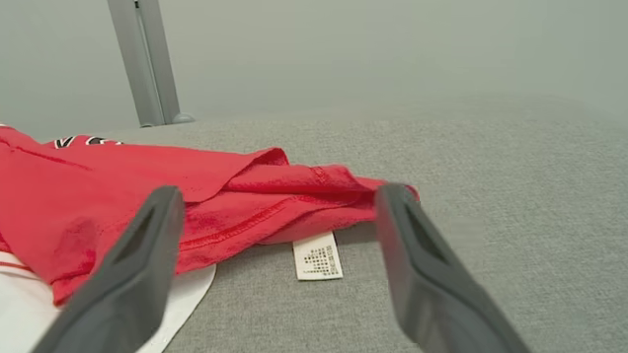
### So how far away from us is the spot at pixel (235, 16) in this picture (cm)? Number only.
73.9

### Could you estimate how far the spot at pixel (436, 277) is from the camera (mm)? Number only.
85

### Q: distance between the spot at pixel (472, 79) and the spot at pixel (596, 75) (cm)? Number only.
21.2

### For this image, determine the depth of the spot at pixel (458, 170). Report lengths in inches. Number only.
14.9

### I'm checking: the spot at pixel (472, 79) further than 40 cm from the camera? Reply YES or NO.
YES

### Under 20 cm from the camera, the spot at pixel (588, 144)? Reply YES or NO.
NO

